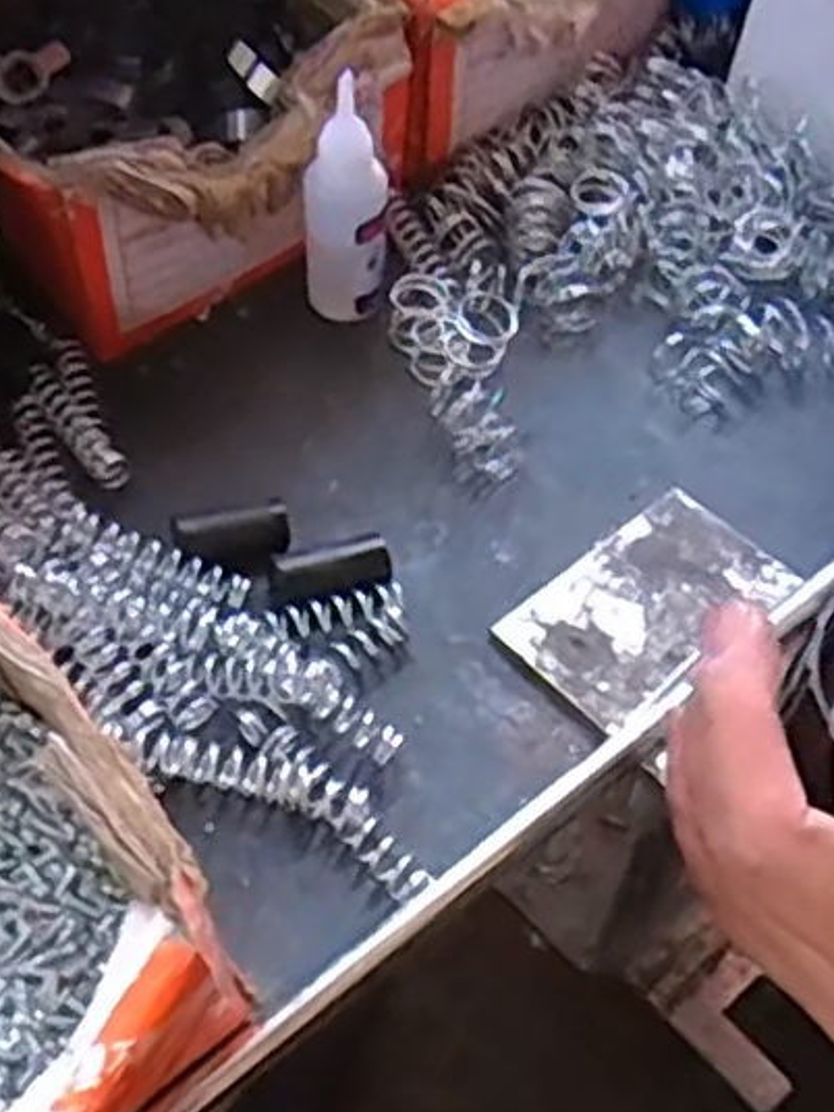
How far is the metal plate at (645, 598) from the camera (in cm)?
32.9
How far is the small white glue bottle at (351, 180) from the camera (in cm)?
37.2
